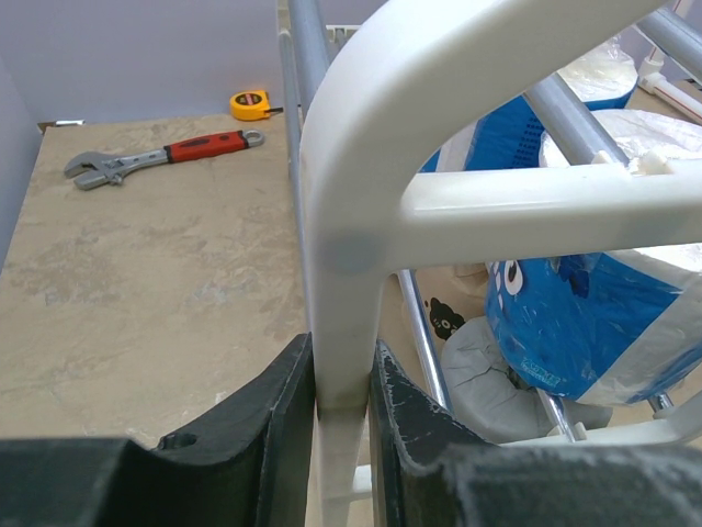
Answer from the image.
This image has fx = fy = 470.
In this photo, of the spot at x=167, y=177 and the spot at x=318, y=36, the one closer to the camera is the spot at x=318, y=36.
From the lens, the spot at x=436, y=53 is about sixty-one millimetres away.
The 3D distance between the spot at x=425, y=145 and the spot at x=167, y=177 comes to six hundred seventeen millimetres.
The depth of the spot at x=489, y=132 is two hundred fifty-eight millimetres.
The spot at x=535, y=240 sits eighty-five millimetres from the camera.
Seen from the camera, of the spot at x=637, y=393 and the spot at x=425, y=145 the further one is the spot at x=637, y=393.
